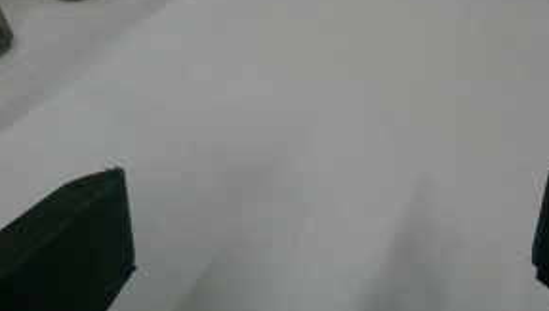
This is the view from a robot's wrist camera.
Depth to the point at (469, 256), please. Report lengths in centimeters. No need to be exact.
13 centimeters
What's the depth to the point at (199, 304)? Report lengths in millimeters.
116 millimeters
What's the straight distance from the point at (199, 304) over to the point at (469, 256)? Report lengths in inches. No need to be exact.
3 inches
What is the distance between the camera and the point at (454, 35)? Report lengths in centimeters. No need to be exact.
20 centimeters
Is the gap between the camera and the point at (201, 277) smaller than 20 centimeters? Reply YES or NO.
YES
